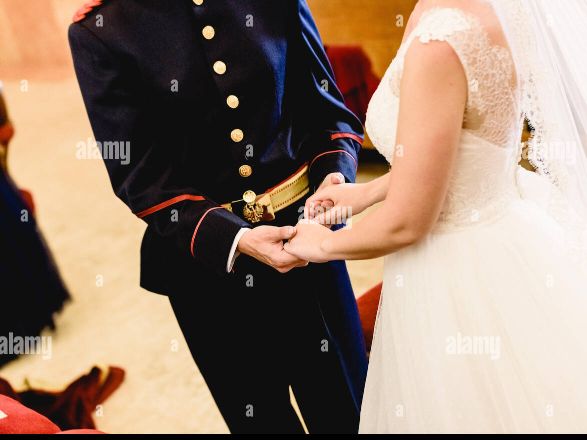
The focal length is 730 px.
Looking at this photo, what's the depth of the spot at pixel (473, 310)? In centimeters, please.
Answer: Close to 114.5 centimeters.
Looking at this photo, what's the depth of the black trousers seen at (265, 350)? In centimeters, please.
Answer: Close to 143.5 centimeters.
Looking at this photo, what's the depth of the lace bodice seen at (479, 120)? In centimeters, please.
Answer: Close to 106.5 centimeters.
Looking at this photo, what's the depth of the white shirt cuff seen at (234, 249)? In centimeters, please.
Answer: Close to 129.2 centimeters.
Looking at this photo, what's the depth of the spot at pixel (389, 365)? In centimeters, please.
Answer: Close to 123.0 centimeters.
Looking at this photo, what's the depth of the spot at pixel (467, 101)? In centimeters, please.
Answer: Close to 103.4 centimeters.
